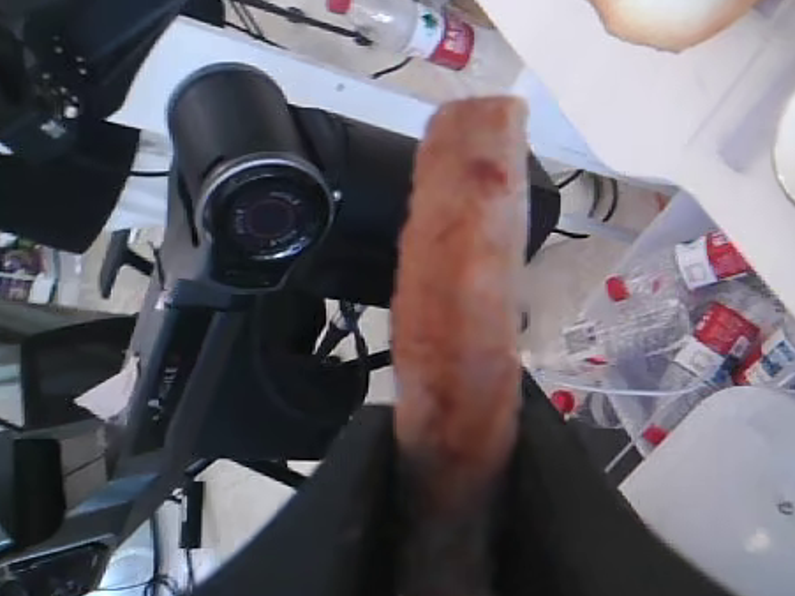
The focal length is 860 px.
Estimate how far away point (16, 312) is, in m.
2.78
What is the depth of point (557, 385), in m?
1.19
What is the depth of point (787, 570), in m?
0.56
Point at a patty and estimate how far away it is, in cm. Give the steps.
Pixel: (457, 293)
Edge pixels: (397, 396), (520, 399)
Span in the image = √((520 − 397)² + (399 − 396)²) = 123 px
Real span ≈ 1.5 cm
Distance from the camera = focal length × real span ÷ span in the image = 860 × 1.5 ÷ 123 = 10.5 cm
